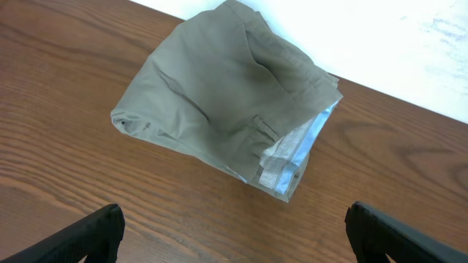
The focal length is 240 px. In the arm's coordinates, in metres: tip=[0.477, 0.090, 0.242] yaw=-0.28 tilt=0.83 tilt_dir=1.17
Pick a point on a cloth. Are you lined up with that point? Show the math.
Cloth: pixel (228, 88)
Spot straight below the gripper: (209, 219)
Gap right in the image ≈ 0.018 m
Gap up in the image ≈ 0.184 m
Image right, in the arm's axes = (cos(yaw), sin(yaw)) = (cos(-0.28), sin(-0.28)) = (0.961, -0.276)
Image up, in the arm's axes = (-sin(yaw), cos(yaw)) = (0.276, 0.961)
Move = gap right × image right + gap up × image up = 0.018 × (0.961, -0.276) + 0.184 × (0.276, 0.961) = (0.068, 0.172) m
Goal = tip + move = (0.477, 0.090) + (0.068, 0.172) = (0.545, 0.262) m
Length of the move = √(0.068² + 0.172²) = 0.185 m
Lined up (within 0.02 m)? 0.185 ≥ 0.02, so no
